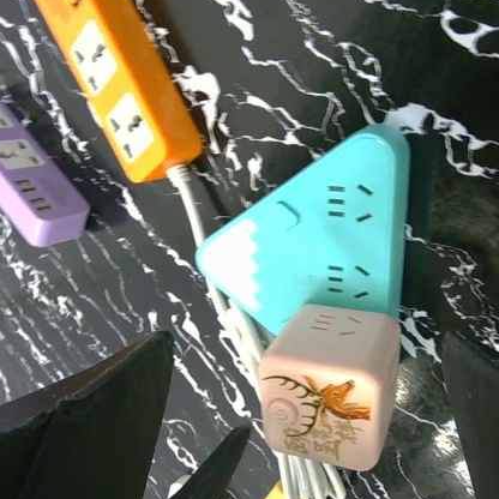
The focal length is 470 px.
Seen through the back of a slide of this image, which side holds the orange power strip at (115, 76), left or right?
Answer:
right
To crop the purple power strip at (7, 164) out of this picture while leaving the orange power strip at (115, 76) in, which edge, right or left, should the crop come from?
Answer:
left
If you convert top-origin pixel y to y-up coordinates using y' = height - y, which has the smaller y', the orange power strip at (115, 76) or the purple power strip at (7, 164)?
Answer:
the purple power strip
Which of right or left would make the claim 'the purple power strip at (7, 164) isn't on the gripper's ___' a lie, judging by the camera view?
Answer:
left
